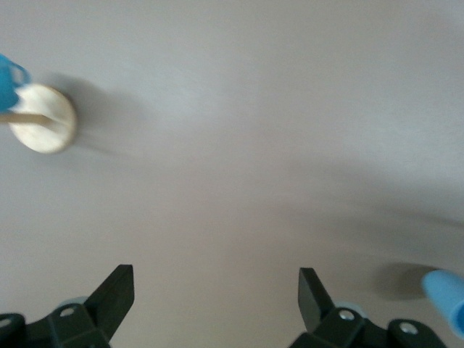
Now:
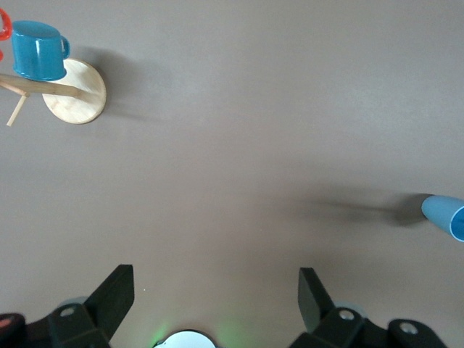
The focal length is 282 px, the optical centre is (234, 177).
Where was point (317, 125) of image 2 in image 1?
[303, 175]
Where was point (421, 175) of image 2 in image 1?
[427, 241]
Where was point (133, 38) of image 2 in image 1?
[106, 66]
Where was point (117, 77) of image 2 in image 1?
[88, 107]
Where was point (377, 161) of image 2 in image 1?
[373, 221]
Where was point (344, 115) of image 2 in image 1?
[337, 165]
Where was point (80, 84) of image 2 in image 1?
[47, 112]
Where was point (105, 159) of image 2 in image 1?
[72, 191]
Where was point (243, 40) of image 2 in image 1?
[224, 75]
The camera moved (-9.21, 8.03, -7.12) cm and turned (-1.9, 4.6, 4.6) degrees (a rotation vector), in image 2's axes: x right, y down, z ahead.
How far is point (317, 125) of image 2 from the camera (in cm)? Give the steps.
In image 1: (303, 175)
Lens distortion: small
Corrected for the turn = (303, 175) rotated by (1.9, -4.6, -4.6) degrees = (279, 161)
Parallax in x = 279 - 317 = -38 px
Pixels from centre = 279 - 234 = 45 px
Depth = (focal length * move right - pixels from centre * move ahead) / parallax = (282 * (-9.21) - 45 * (-7.12)) / (-38) = (-2597.22 - (-320.4)) / (-38) = -2276.82 / (-38) = 59.9 cm
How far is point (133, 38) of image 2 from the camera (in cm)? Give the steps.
In image 1: (106, 66)
Lens distortion: small
Corrected for the turn = (106, 66) rotated by (1.9, -4.6, -4.6) degrees = (66, 62)
Parallax in x = 66 - 133 = -67 px
Pixels from centre = 66 - 234 = -168 px
Depth = (focal length * move right - pixels from centre * move ahead) / parallax = (282 * (-9.21) - (-168) * (-7.12)) / (-67) = (-2597.22 - 1196.16) / (-67) = -3793.38 / (-67) = 56.6 cm
